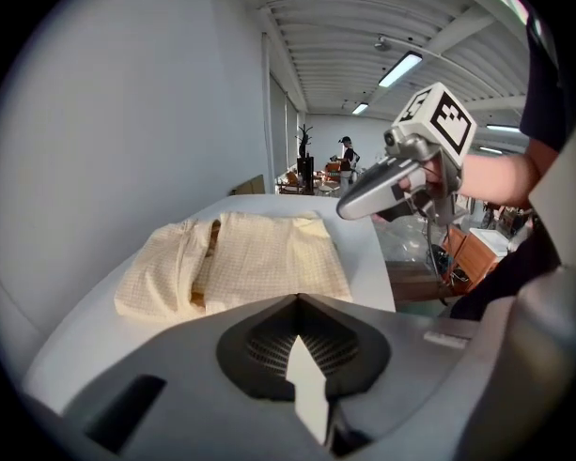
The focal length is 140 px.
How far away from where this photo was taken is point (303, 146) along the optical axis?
261.5 cm

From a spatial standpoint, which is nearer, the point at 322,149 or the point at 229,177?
the point at 229,177

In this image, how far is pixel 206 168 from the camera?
26.22 inches

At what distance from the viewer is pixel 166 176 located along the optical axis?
1.460ft

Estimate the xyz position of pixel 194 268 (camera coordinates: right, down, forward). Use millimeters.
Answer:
(-138, 56, 185)

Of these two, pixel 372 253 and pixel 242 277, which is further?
pixel 372 253

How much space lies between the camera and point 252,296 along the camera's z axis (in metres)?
0.184

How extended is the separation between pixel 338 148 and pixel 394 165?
5.018 m

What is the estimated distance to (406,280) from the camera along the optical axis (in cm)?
118.8

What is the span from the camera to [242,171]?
1.050 metres

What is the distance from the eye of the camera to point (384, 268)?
0.220 m

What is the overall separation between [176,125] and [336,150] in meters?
4.807

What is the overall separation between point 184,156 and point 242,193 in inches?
21.28

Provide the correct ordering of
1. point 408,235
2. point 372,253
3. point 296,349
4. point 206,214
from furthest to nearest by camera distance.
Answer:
point 408,235
point 206,214
point 372,253
point 296,349

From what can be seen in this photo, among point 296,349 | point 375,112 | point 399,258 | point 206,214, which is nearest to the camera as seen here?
point 296,349

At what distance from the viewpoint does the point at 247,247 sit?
0.244m

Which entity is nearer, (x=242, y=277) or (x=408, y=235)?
(x=242, y=277)

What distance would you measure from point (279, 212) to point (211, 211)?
26.5 cm

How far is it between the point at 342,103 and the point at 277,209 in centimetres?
486.6

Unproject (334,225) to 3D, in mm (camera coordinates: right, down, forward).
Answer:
(118, -12, 351)

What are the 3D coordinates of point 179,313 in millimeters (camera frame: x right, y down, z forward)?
(-151, 115, 153)

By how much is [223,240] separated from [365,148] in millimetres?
5289

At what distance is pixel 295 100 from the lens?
9.550ft
